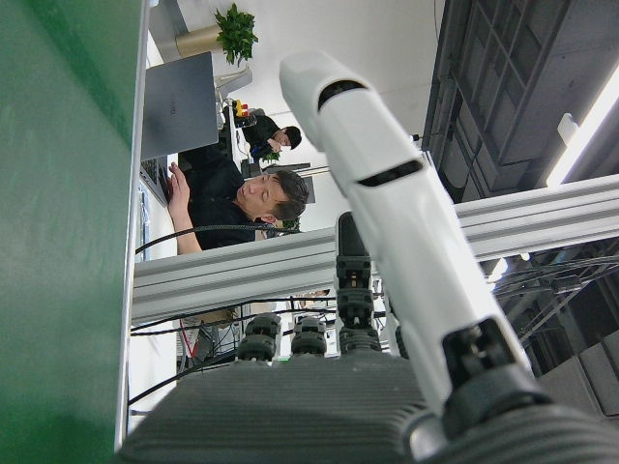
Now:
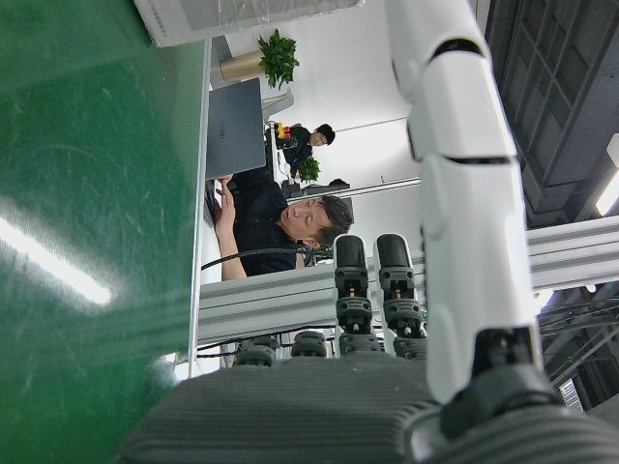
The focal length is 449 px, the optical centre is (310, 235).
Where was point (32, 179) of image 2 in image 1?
out of view
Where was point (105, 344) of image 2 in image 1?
[20, 325]
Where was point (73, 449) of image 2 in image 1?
out of view
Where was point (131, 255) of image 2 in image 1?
[51, 233]
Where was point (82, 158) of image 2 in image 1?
out of view
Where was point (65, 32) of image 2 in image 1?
out of view
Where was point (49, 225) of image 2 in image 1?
out of view
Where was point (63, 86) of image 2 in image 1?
out of view
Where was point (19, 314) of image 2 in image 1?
out of view
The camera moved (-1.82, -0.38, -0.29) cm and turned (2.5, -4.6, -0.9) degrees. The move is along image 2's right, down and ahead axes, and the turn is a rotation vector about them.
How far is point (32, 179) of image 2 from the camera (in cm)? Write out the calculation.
Match in image 1: out of view, so can't triangulate
Estimated depth ≈ 17.9 cm
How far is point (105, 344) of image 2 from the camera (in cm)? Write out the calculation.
Match in image 1: (20, 325)
Lens distortion: small
Corrected for the turn = (20, 325) rotated by (-2.5, 4.6, 0.9) degrees = (65, 337)
Parallax in x = 65 - 105 = -40 px
Pixels from centre = 65 - 310 = -245 px
Depth = (focal length × move right - pixels from centre × move ahead) / parallax = (449 × (-1.82) - (-245) × (-0.29)) / (-40) = (-817.18 - 71.05) / (-40) = -888.23 / (-40) = 22.2 cm
